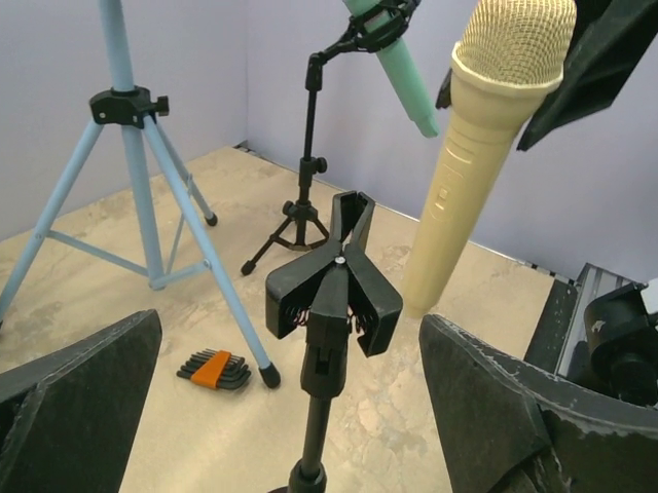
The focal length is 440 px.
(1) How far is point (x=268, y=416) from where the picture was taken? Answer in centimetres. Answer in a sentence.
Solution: Point (x=268, y=416) sits 46.4 cm from the camera.
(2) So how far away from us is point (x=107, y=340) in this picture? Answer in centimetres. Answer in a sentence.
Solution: Along the camera's viewing axis, point (x=107, y=340) is 10.9 cm out.
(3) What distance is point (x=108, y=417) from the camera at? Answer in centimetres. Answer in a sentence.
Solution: Seen from the camera, point (x=108, y=417) lies at a depth of 10.6 cm.
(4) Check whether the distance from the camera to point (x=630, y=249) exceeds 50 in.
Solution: nope
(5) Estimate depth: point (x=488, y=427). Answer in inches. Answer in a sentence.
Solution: From where the picture was taken, point (x=488, y=427) is about 3.7 in away.
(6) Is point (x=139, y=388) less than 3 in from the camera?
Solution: nope
